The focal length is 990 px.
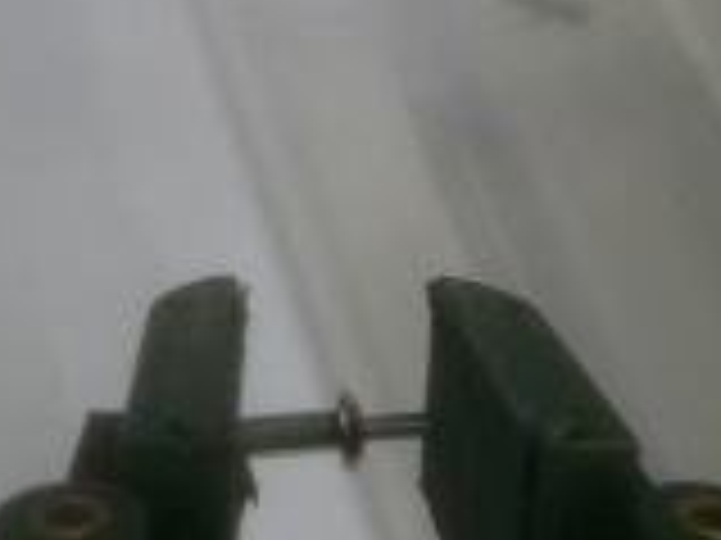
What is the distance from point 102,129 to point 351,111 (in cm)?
5.0

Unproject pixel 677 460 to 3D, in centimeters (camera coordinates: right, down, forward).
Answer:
(5.6, 3.4, 18.3)

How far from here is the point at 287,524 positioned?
0.167 m

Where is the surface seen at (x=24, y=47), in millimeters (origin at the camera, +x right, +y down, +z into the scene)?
(-68, -45, 193)

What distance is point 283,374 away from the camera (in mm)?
177

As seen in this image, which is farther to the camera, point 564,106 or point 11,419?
point 564,106

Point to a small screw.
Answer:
(328, 424)

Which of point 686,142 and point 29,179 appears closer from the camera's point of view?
point 29,179

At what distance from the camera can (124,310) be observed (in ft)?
0.577

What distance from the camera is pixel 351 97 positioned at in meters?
0.200

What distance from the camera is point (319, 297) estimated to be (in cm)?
18.3

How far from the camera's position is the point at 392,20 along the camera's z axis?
0.685ft

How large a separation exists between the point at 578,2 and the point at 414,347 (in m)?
0.078

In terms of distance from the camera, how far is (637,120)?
20.8 centimetres

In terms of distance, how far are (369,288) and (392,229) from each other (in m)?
0.013

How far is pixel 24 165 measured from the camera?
0.600 ft

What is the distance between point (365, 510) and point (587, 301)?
59 mm
